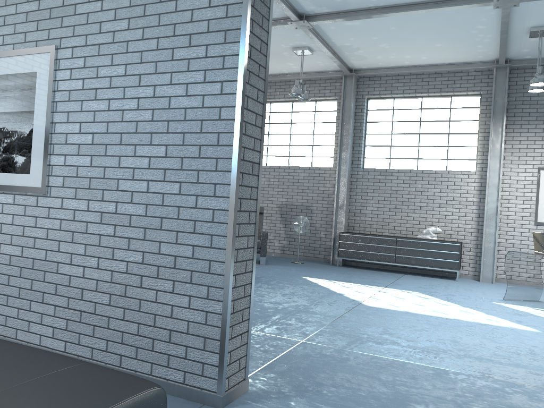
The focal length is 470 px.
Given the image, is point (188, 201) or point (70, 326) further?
point (70, 326)

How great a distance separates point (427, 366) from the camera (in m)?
3.53

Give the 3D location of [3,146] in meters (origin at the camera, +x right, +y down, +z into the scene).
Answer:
(-1.92, -0.41, 3.38)

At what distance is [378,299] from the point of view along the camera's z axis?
6091 millimetres

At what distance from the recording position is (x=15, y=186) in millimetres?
3307

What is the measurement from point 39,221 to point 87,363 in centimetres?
140

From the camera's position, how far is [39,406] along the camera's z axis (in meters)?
1.71

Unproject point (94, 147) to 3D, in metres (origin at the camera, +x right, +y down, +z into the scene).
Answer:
(-1.14, -0.36, 3.03)

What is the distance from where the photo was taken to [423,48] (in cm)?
810

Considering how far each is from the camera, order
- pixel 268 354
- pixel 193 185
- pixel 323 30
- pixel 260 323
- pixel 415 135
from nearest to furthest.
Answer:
pixel 193 185
pixel 268 354
pixel 260 323
pixel 323 30
pixel 415 135

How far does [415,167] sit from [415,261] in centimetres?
196

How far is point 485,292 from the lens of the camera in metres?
7.26

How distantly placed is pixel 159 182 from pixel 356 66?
24.4ft

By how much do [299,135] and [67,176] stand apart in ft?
25.5

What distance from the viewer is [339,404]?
275cm

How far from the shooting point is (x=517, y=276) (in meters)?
6.75

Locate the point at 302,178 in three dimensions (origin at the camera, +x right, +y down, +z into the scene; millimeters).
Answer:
(664, -560, 10244)

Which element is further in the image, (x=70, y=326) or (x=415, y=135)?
(x=415, y=135)

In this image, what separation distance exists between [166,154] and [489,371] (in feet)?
9.28

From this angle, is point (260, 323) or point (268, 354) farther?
point (260, 323)

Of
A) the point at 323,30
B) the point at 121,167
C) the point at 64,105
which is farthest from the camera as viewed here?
the point at 323,30

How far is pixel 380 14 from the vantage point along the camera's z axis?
6.56 metres

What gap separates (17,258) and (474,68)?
8171 mm
